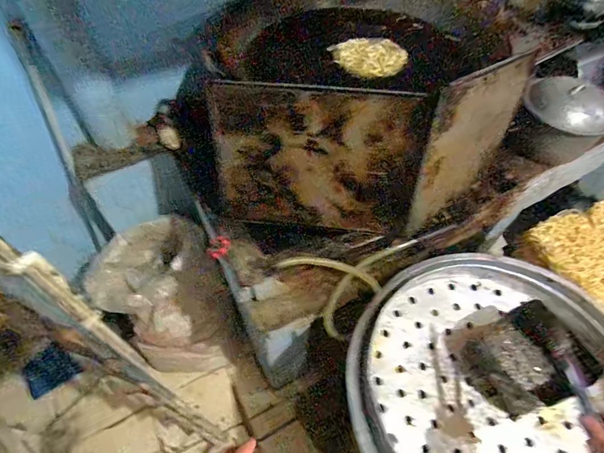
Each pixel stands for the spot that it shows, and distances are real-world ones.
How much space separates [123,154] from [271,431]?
1.089 m

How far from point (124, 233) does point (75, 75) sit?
47.0 cm

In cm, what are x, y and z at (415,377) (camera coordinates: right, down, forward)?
(25.1, 33.4, 82.2)

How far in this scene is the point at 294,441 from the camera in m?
1.269

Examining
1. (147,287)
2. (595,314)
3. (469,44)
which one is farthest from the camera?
(147,287)

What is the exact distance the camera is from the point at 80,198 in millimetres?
1287

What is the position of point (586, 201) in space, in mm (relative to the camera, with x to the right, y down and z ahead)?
(1255, -109, 1644)

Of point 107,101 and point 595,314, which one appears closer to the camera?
point 595,314

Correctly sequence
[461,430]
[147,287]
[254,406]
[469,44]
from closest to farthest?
[461,430] → [469,44] → [147,287] → [254,406]

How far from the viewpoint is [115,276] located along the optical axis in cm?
121.0

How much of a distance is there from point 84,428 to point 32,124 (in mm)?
1032

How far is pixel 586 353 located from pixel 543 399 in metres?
0.145

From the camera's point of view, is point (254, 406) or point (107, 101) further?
point (254, 406)

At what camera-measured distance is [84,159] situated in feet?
3.549

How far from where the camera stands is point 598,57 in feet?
4.091

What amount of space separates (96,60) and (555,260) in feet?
4.356

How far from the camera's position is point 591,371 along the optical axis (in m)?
0.825

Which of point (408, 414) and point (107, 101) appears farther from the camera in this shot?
point (107, 101)

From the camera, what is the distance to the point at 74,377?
1.307m

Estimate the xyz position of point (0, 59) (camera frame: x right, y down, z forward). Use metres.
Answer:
(-0.880, -0.488, 1.087)

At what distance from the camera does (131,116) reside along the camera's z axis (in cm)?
111.9

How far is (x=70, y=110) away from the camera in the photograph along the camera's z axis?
3.347 feet

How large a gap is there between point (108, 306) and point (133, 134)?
21.84 inches
